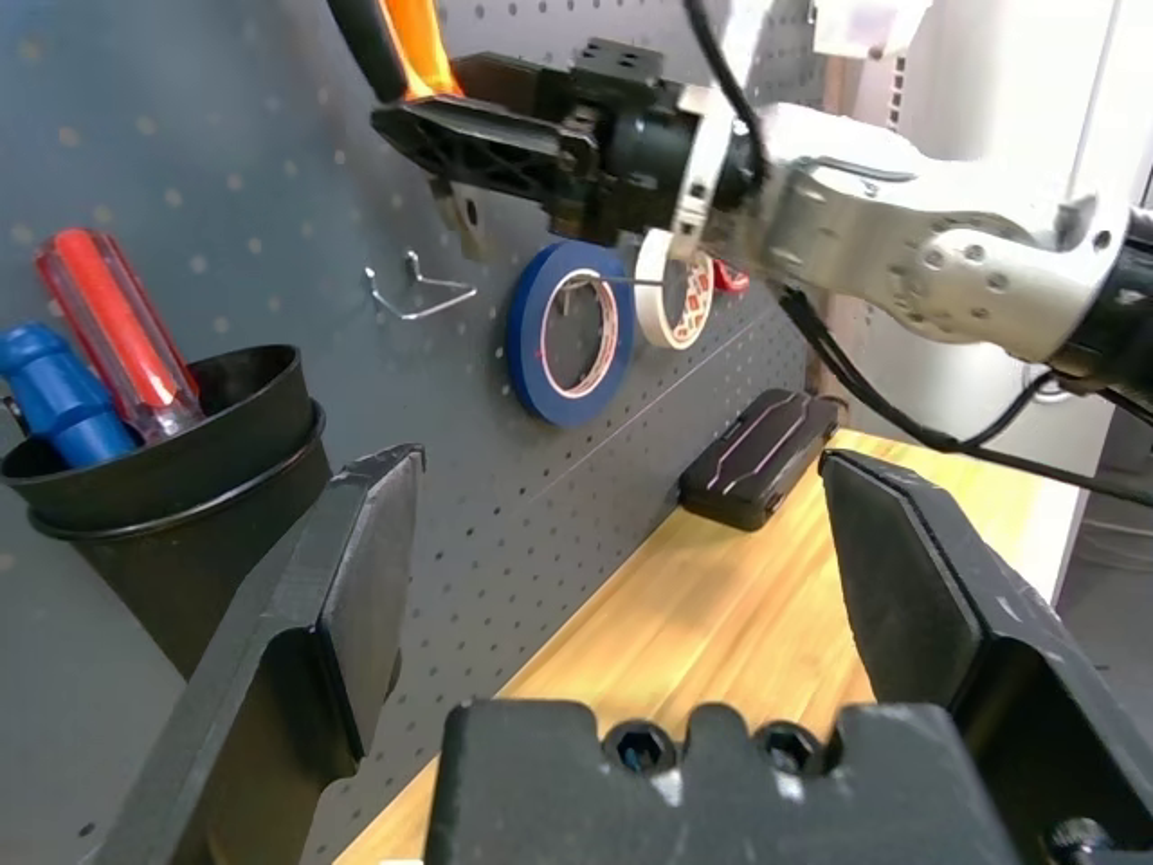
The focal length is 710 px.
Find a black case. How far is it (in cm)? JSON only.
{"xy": [743, 476], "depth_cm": 62.5}
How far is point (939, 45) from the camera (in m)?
0.82
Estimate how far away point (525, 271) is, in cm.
41.3
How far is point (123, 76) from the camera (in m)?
0.24
